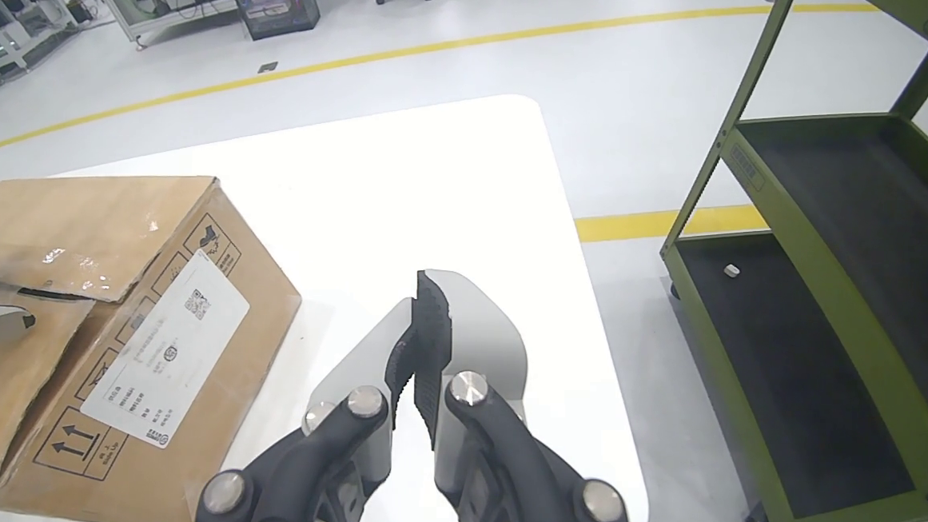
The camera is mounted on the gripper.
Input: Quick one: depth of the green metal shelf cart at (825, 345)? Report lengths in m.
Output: roughly 0.74 m
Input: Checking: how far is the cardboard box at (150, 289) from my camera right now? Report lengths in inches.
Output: roughly 10 in
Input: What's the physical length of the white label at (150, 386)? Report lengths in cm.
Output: roughly 12 cm
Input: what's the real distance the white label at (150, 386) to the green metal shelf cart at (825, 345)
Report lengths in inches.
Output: roughly 45 in
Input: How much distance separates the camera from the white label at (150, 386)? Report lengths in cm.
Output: roughly 25 cm
